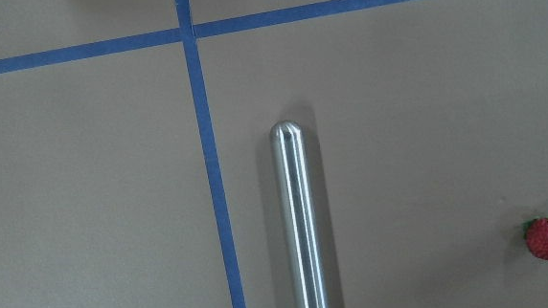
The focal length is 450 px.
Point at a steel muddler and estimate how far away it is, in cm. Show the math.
Position in the image: (305, 234)
Edges: (287, 238), (316, 234)
Size in pixels = √((316 − 287)² + (238 − 234)²) = 29 px
Actual size ≈ 2.1 cm
Distance from the camera = focal length × actual size ÷ size in pixels = 450 × 2.1 ÷ 29 = 32.6 cm
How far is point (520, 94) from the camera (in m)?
0.316
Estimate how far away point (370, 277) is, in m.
0.331
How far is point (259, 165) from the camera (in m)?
0.323
